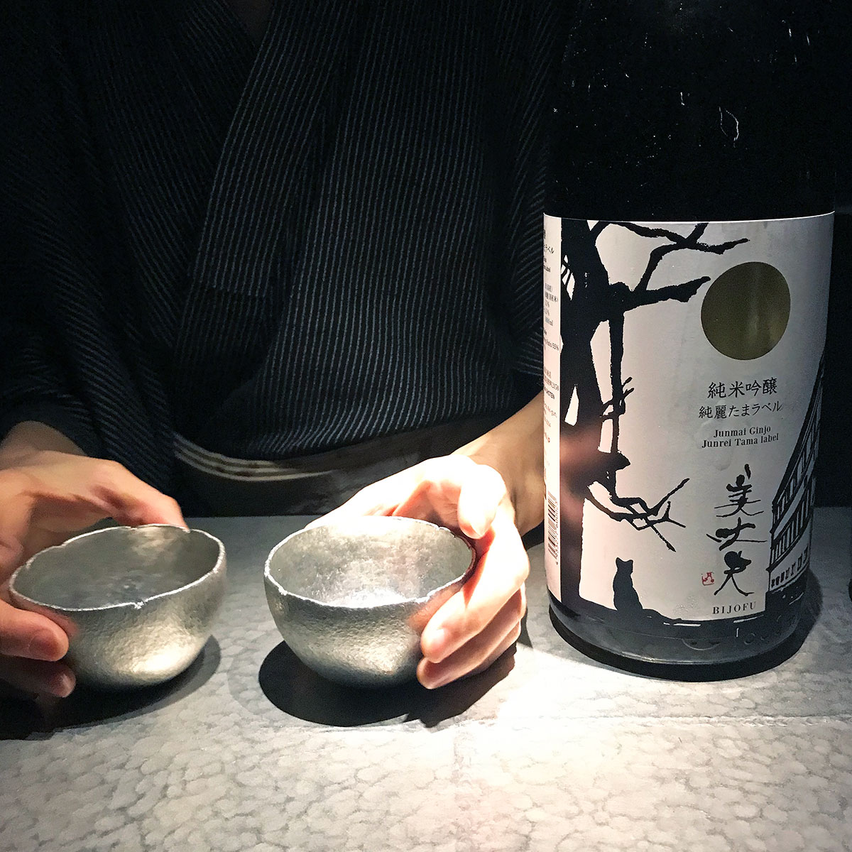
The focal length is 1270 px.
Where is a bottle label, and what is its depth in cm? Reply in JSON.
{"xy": [683, 418], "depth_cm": 44.3}
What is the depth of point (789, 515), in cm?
46.2
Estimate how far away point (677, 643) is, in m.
0.467
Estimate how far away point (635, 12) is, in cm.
46.7
